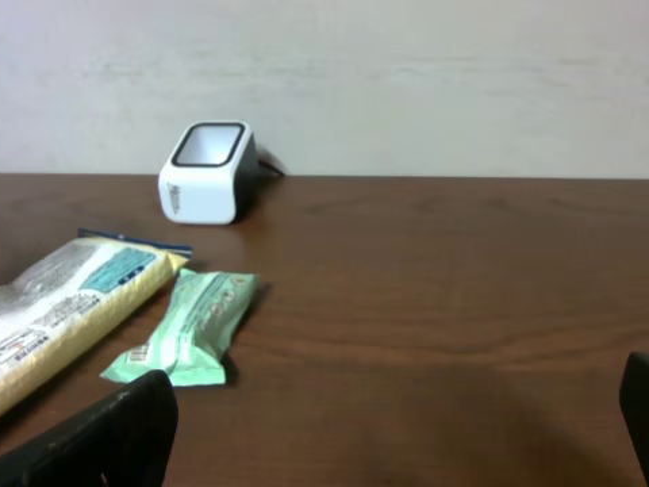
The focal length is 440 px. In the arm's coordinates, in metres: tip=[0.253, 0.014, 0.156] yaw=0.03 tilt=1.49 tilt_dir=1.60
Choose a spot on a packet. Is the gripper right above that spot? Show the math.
Packet: at (31, 322)
Going straight down, the gripper lands: below the image
Offset right in the image ≈ -0.250 m
Offset up in the image ≈ 0.171 m
Image right, in the arm's axes = (cos(yaw), sin(yaw)) = (cos(0.03), sin(0.03)) = (1.000, 0.030)
Image up, in the arm's axes = (-sin(yaw), cos(yaw)) = (-0.030, 1.000)
Move = offset right * image right + offset up * image up = -0.250 * (1.000, 0.030) + 0.171 * (-0.030, 1.000) = (-0.255, 0.164) m
New position = tip + move = (0.253, 0.014) + (-0.255, 0.164) = (-0.002, 0.178) m
Length of the move = sqrt((-0.255)^2 + 0.164^2) = 0.303 m
Lined up (within 0.02 m)? 0.303 >= 0.02, so no
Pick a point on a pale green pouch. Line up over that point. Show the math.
Pale green pouch: at (188, 344)
Going straight down, the gripper lands: below the image
Offset right in the image ≈ -0.132 m
Offset up in the image ≈ 0.150 m
Image right, in the arm's axes = (cos(yaw), sin(yaw)) = (cos(0.03), sin(0.03)) = (1.000, 0.030)
Image up, in the arm's axes = (-sin(yaw), cos(yaw)) = (-0.030, 1.000)
Move = offset right * image right + offset up * image up = -0.132 * (1.000, 0.030) + 0.150 * (-0.030, 1.000) = (-0.137, 0.146) m
New position = tip + move = (0.253, 0.014) + (-0.137, 0.146) = (0.116, 0.160) m
Length of the move = sqrt((-0.137)^2 + 0.146^2) = 0.200 m
Lined up before the move (within 0.02 m)? 0.200 >= 0.02, so no
